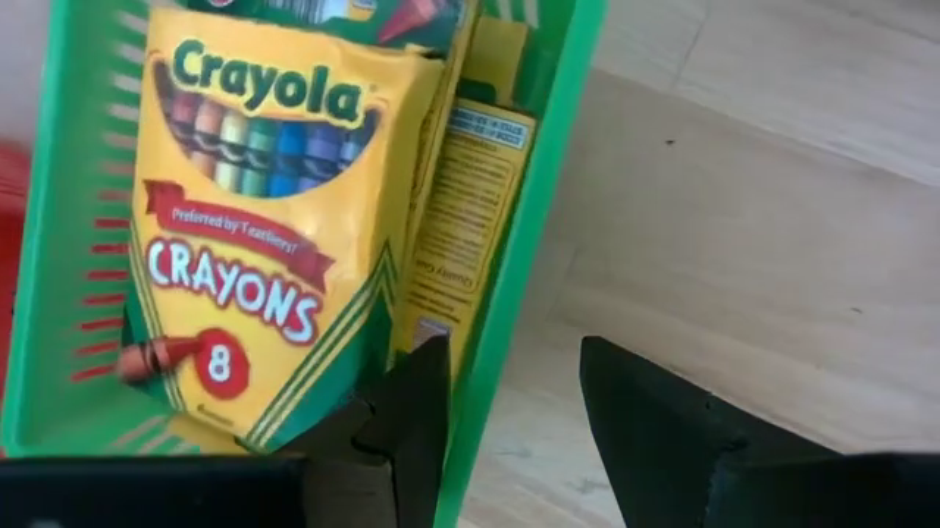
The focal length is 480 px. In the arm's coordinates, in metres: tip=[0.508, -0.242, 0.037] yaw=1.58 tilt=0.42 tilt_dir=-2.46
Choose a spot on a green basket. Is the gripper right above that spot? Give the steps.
Green basket: pixel (74, 412)
Spot straight below the gripper: (518, 351)
Error right in the image ~ -0.109 m
Error up in the image ~ -0.017 m
Image right, in the arm's axes = (cos(yaw), sin(yaw)) = (cos(1.58), sin(1.58)) = (-0.009, 1.000)
Image up, in the arm's axes = (-sin(yaw), cos(yaw)) = (-1.000, -0.009)
Move = error right * image right + error up * image up = -0.109 * (-0.009, 1.000) + (-0.017) * (-1.000, -0.009) = (0.018, -0.109) m
New position = tip + move = (0.508, -0.242) + (0.018, -0.109) = (0.526, -0.351) m
Length of the move = sqrt(0.018**2 + (-0.109)**2) = 0.110 m
Lined up (within 0.02 m)? 0.110 >= 0.02, so no
